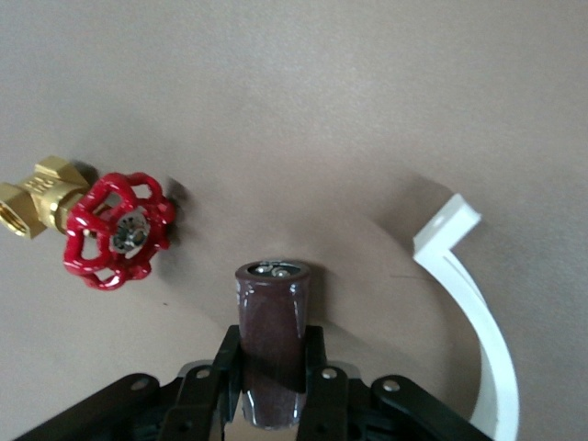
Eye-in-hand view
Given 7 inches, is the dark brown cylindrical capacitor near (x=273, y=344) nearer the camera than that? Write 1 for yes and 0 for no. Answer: 1
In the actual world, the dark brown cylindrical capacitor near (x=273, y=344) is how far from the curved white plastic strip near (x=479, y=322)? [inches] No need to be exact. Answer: approx. 3 inches
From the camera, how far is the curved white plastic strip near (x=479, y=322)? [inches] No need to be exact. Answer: approx. 5 inches
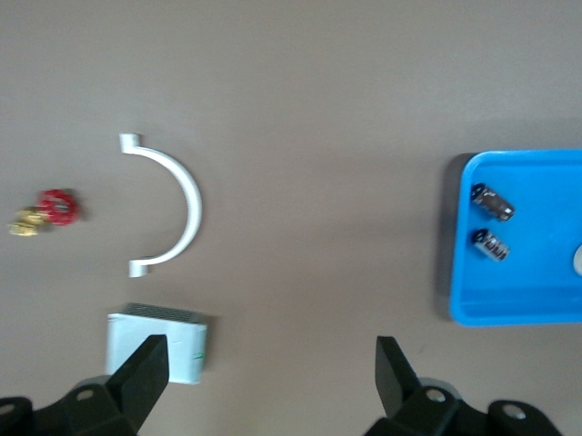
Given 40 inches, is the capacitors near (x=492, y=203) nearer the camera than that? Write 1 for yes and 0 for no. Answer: 1
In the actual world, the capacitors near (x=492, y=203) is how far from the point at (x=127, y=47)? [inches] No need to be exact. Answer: approx. 21 inches
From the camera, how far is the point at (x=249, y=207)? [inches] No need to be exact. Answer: approx. 20 inches
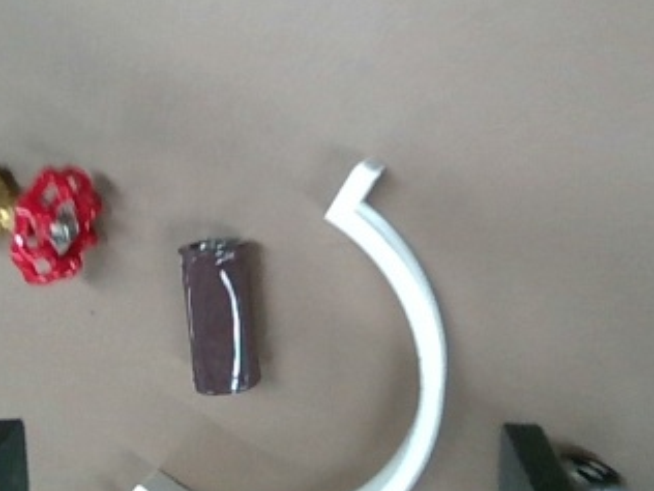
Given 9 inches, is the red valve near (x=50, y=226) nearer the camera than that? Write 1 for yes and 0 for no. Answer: 0
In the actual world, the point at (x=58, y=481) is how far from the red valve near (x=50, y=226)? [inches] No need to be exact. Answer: approx. 5 inches
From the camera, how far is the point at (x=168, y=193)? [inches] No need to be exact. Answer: approx. 14 inches
